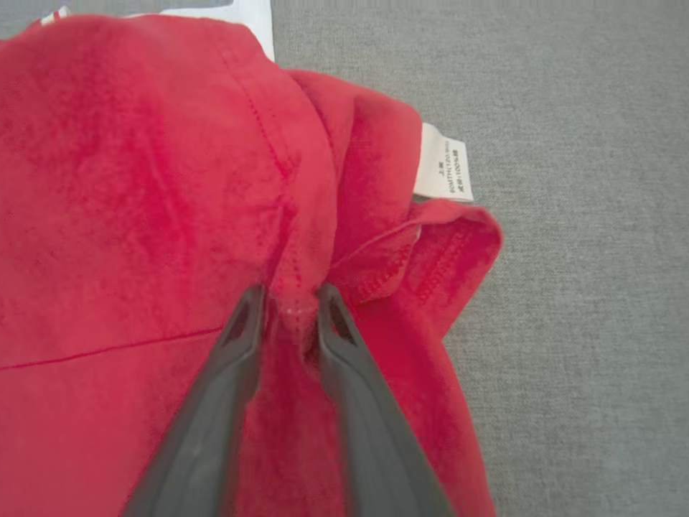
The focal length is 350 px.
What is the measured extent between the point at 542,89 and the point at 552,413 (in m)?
0.147

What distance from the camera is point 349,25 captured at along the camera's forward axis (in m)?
0.197

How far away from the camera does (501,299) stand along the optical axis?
0.443 feet

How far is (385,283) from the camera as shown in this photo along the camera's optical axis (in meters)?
0.118

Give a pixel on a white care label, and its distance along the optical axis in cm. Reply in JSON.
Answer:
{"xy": [443, 161], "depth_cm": 15.3}

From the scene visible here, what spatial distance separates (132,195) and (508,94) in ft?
0.559

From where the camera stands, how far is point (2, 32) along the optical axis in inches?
7.65

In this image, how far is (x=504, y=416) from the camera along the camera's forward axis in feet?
0.392

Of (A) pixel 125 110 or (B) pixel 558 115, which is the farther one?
(B) pixel 558 115

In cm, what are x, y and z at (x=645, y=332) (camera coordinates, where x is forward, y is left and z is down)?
(13.4, -10.9, 2.7)

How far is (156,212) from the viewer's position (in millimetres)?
106

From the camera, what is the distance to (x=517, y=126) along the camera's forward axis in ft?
0.557

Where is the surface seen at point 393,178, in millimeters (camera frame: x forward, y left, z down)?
(121, -16, -26)

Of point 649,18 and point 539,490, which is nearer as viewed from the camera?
point 539,490

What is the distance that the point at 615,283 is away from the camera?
141 mm

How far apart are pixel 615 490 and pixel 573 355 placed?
4.4 centimetres

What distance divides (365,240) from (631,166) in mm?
131

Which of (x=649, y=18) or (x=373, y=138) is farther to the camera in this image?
(x=649, y=18)
